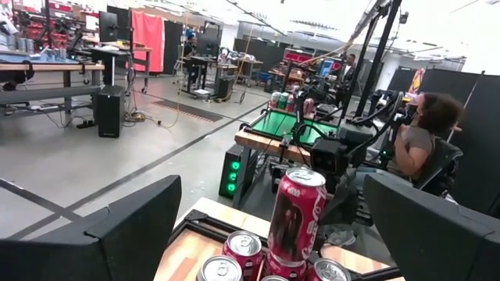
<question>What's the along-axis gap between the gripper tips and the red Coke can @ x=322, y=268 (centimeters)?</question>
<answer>18.9 cm</answer>
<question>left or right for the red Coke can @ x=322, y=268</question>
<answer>right</answer>
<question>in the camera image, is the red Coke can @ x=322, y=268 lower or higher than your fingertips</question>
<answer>lower</answer>
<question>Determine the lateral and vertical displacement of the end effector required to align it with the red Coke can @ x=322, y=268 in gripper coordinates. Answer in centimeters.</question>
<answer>9.4 cm to the right, then 24.7 cm down</answer>
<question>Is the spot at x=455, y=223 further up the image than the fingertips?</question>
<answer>no</answer>
